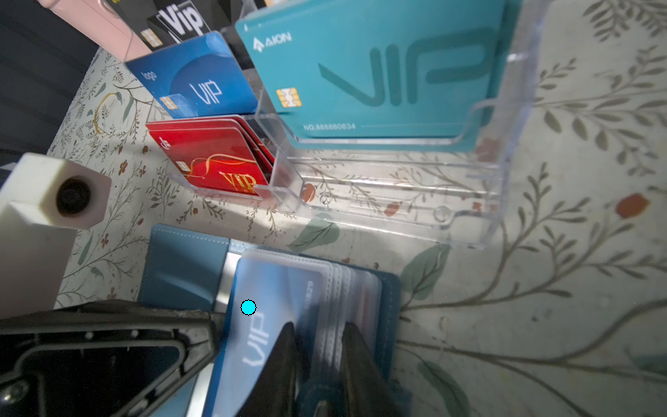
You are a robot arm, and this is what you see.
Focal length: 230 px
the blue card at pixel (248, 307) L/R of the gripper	Left
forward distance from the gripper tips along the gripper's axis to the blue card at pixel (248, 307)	1.8 centimetres
